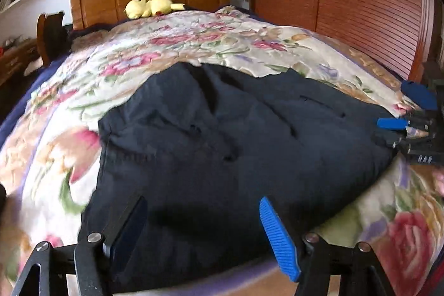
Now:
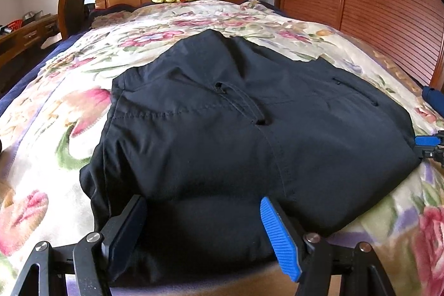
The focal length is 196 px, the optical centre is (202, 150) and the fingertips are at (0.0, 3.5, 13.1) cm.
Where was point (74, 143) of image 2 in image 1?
[74, 189]
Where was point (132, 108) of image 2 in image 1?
[119, 152]
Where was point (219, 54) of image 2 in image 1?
[190, 90]
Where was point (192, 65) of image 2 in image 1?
[167, 105]
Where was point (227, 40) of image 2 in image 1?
[197, 72]
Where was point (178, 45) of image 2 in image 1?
[152, 84]
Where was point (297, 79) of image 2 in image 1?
[264, 106]
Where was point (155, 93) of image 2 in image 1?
[138, 137]
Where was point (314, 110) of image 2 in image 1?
[278, 137]
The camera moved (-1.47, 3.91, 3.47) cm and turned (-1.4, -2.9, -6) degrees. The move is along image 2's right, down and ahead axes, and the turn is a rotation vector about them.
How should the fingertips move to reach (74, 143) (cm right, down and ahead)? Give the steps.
Match in image 1: (74, 189)
Lens distortion: too large to triangulate
Estimated depth ≈ 20.3 cm
Right of the camera ≈ -15.7 cm
Down from the camera ≈ -0.9 cm
Offset = (right, down, depth) - fingertips = (-15.7, -0.9, 20.3) - (0.0, 3.5, 13.1) = (-15.7, -4.4, 7.2) cm
Is that point where the fingertips would close? no
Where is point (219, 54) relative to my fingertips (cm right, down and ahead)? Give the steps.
Match in image 1: (190, 90)
Lens distortion: too large to triangulate
Estimated depth ≈ 25.0 cm
Right of the camera ≈ 2.4 cm
Down from the camera ≈ -13.5 cm
Offset = (right, down, depth) - fingertips = (2.4, -13.5, 25.0) - (0.0, 3.5, 13.1) = (2.4, -17.0, 11.9) cm
Is that point where the fingertips would close? no
